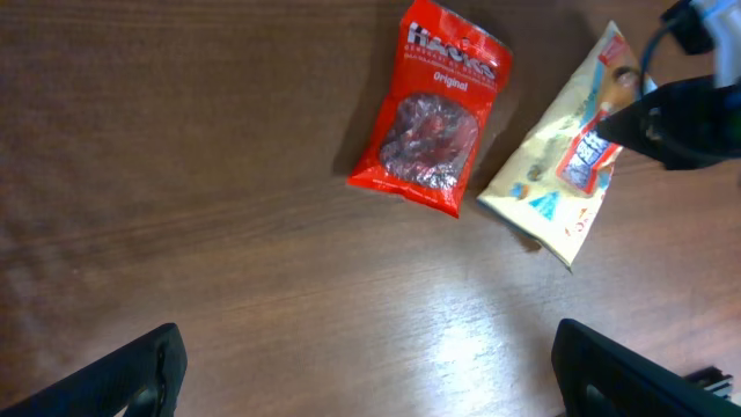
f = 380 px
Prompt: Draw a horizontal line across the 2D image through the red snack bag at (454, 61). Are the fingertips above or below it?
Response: In the 2D image, the fingertips are below the red snack bag at (454, 61).

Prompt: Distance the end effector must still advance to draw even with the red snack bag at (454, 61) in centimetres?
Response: Around 26.4 centimeters forward.

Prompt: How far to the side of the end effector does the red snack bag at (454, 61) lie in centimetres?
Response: Looks like 6.9 centimeters right.

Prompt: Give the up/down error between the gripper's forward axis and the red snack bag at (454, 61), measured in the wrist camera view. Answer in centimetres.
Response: Shift 4.5 centimeters up to line up.

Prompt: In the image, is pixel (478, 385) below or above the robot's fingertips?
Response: In the image, pixel (478, 385) is below the robot's fingertips.

